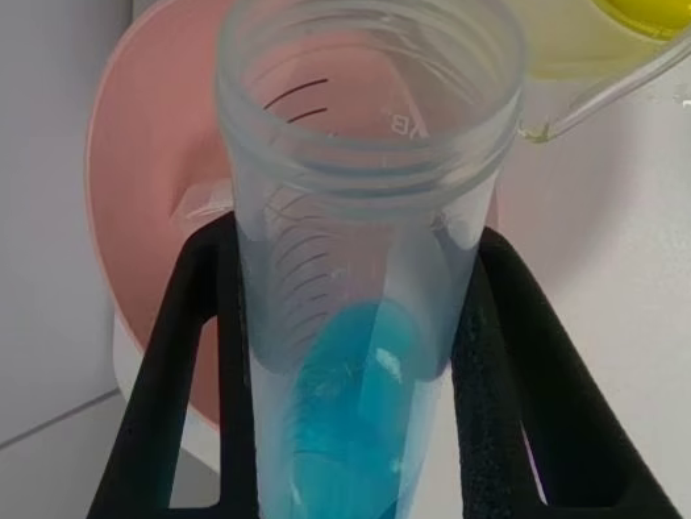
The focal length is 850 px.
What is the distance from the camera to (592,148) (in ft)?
0.907

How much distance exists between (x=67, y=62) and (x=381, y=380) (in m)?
0.280

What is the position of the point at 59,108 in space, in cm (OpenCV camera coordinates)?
(-12.2, -6.4, 35.3)

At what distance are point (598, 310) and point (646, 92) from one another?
0.236 ft

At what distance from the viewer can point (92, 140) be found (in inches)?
11.40

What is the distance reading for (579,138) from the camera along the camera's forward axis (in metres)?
0.279

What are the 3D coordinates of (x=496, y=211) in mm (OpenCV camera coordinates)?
(52, -17, 301)

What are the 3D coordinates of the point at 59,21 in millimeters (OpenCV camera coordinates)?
(-116, -96, 337)

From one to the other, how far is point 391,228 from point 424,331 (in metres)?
0.019

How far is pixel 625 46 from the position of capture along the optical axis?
255mm

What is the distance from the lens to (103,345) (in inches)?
17.09

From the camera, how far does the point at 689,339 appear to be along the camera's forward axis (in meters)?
0.273

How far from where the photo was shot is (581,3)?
25.9cm

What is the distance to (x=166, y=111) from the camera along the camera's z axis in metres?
0.298

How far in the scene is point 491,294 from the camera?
0.111 m

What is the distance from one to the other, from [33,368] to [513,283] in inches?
13.24
